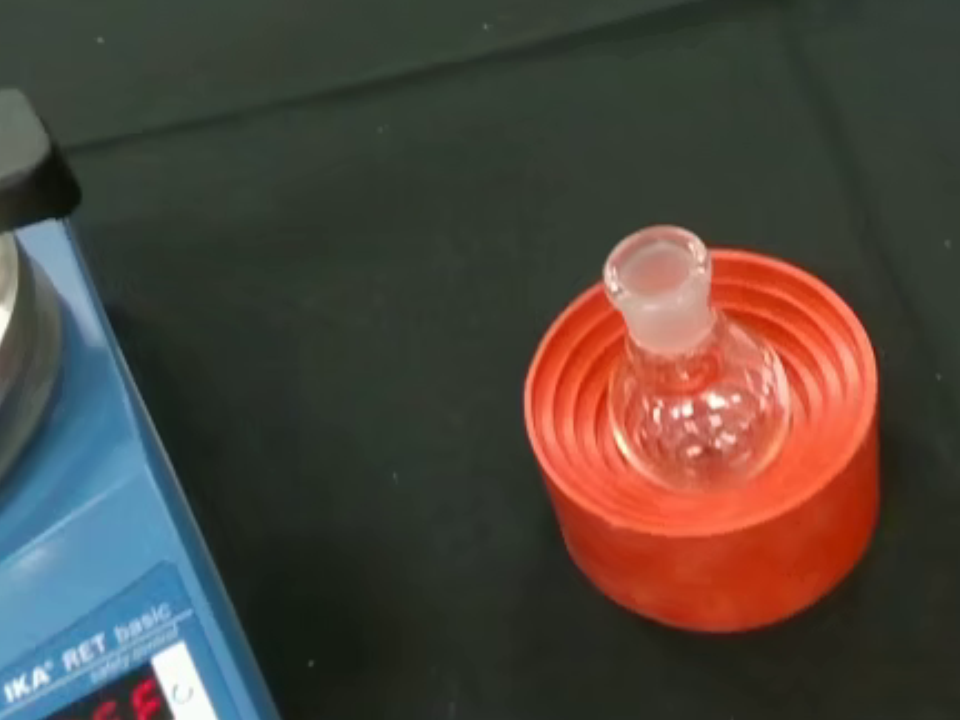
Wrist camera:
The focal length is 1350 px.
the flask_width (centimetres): 4.2
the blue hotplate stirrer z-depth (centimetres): 33.2
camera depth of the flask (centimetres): 34.8
